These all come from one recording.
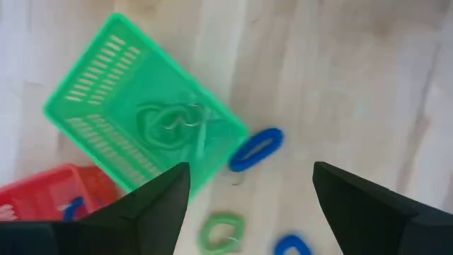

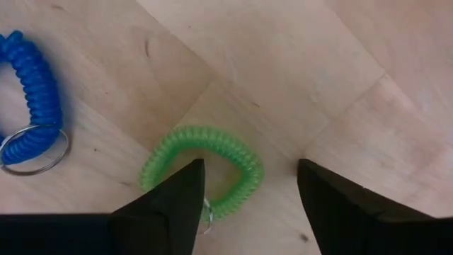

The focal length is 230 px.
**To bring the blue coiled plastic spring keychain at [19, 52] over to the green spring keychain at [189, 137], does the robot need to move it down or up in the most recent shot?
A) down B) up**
A)

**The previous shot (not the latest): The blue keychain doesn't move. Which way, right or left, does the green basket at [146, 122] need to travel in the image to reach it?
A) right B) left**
A)

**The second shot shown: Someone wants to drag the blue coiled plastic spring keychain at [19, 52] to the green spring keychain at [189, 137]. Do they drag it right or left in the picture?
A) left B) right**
B)

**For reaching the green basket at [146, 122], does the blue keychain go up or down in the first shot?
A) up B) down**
A)

